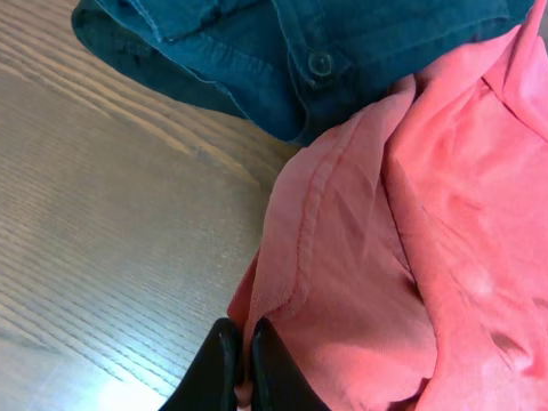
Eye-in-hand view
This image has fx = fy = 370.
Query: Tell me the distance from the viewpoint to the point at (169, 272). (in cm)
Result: About 28.8 cm.
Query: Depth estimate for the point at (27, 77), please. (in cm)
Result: Maybe 29.7 cm.
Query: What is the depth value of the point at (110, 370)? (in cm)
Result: Roughly 26.8 cm from the viewpoint.
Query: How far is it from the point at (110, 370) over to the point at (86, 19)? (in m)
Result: It's about 0.279 m.
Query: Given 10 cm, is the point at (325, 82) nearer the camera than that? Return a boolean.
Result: false
